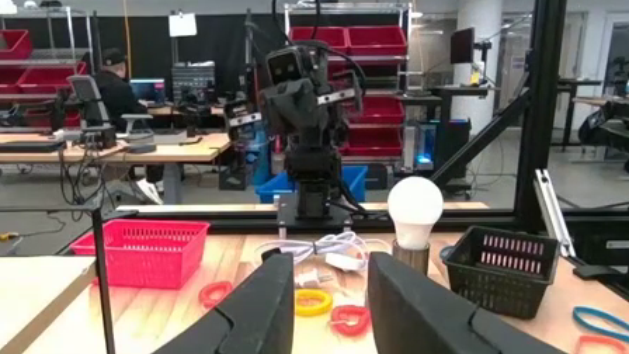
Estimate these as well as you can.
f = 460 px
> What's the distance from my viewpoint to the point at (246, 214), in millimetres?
It's about 816 millimetres away.
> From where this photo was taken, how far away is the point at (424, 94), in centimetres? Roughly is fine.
Its depth is about 404 centimetres.
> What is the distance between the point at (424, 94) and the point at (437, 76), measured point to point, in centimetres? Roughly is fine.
Just about 34 centimetres.
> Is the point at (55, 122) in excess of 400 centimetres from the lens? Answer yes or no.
No.
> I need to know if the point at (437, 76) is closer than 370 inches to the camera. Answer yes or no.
Yes.
